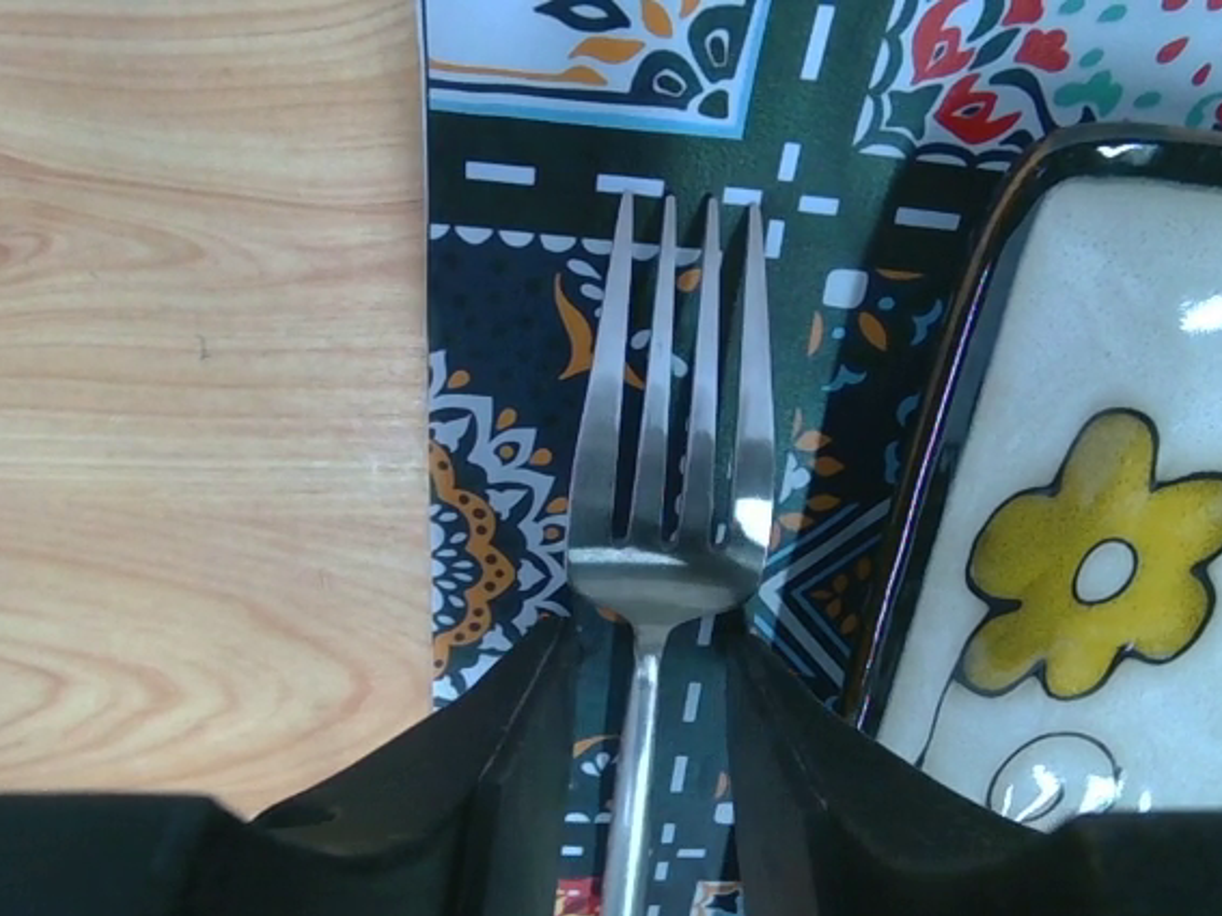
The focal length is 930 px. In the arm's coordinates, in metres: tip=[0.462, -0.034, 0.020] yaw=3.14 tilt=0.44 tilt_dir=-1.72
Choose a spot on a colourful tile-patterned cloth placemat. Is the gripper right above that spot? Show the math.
Colourful tile-patterned cloth placemat: pixel (858, 108)
Spot straight below the gripper: (645, 642)
Error right in the image ≈ 0.025 m
Error up in the image ≈ 0.079 m
Image right, in the arm's axes = (cos(yaw), sin(yaw)) = (cos(3.14), sin(3.14)) = (-1.000, 0.002)
Image up, in the arm's axes = (-sin(yaw), cos(yaw)) = (-0.002, -1.000)
Move = error right × image right + error up × image up = 0.025 × (-1.000, 0.002) + 0.079 × (-0.002, -1.000) = (-0.025, -0.079) m
Goal = tip + move = (0.462, -0.034) + (-0.025, -0.079) = (0.437, -0.113) m
Length of the move = √((-0.025)² + (-0.079)²) = 0.083 m
Lined up (within 0.02 m)? 0.083 ≥ 0.02, so no
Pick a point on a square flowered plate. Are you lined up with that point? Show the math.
Square flowered plate: pixel (1214, 608)
Spot straight below the gripper: (645, 642)
Error right in the image ≈ 0.088 m
Error up in the image ≈ 0.008 m
Image right, in the arm's axes = (cos(yaw), sin(yaw)) = (cos(3.14), sin(3.14)) = (-1.000, 0.002)
Image up, in the arm's axes = (-sin(yaw), cos(yaw)) = (-0.002, -1.000)
Move = error right × image right + error up × image up = 0.088 × (-1.000, 0.002) + 0.008 × (-0.002, -1.000) = (-0.088, -0.008) m
Goal = tip + move = (0.462, -0.034) + (-0.088, -0.008) = (0.374, -0.042) m
Length of the move = √((-0.088)² + (-0.008)²) = 0.088 m
Lined up (within 0.02 m)? 0.088 ≥ 0.02, so no
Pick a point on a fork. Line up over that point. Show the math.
Fork: pixel (662, 576)
Spot straight below the gripper: (645, 642)
Error right in the image ≈ 0.002 m
Error up in the image ≈ 0.016 m
Image right, in the arm's axes = (cos(yaw), sin(yaw)) = (cos(3.14), sin(3.14)) = (-1.000, 0.002)
Image up, in the arm's axes = (-sin(yaw), cos(yaw)) = (-0.002, -1.000)
Move = error right × image right + error up × image up = 0.002 × (-1.000, 0.002) + 0.016 × (-0.002, -1.000) = (-0.002, -0.016) m
Goal = tip + move = (0.462, -0.034) + (-0.002, -0.016) = (0.460, -0.050) m
Length of the move = √((-0.002)² + (-0.016)²) = 0.016 m
Lined up before moving (within 0.02 m)? 0.016 < 0.02, so yes
